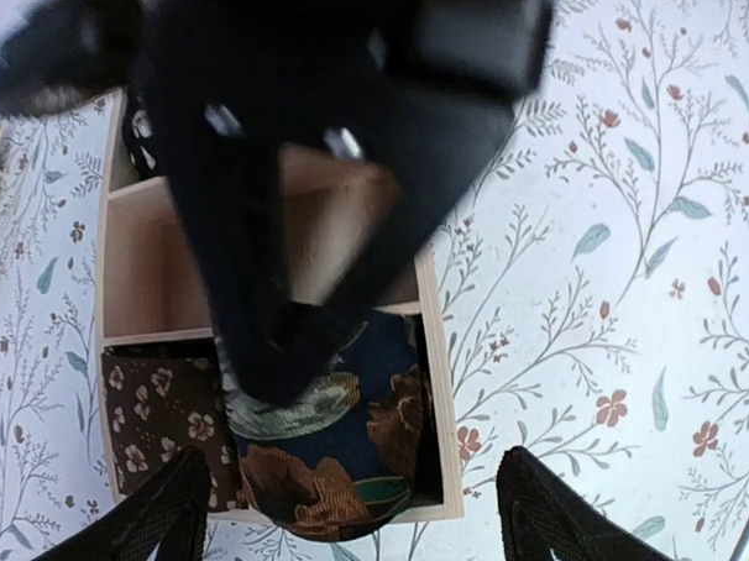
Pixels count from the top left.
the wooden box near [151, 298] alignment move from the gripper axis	left by 0.113 m, then down by 0.026 m
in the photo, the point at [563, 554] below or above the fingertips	below
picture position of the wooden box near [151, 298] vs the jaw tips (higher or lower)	higher
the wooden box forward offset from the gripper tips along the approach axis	0.123 m
